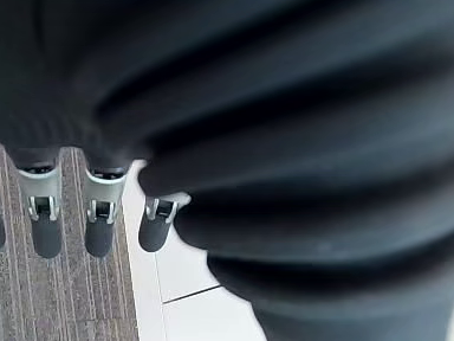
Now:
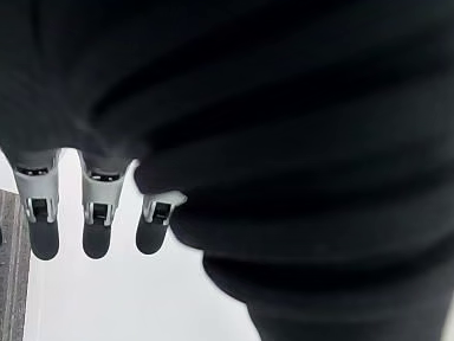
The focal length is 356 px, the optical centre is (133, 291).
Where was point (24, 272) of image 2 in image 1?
hidden
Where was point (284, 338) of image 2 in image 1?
on the gripper
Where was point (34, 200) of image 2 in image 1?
on the gripper
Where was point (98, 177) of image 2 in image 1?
on the gripper
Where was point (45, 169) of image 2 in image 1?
on the gripper
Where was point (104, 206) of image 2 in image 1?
on the gripper
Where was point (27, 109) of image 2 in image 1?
on the gripper
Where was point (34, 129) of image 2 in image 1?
on the gripper
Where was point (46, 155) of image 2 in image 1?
on the gripper
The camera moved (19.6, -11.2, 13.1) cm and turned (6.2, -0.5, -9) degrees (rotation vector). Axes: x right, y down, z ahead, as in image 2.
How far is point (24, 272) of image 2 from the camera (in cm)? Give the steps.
Same point in image 1: hidden, so can't triangulate
Depth ~ 62.8 cm
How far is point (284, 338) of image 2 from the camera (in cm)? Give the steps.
Same point in image 1: it moves with the camera, so can't triangulate
Depth ~ 6.1 cm
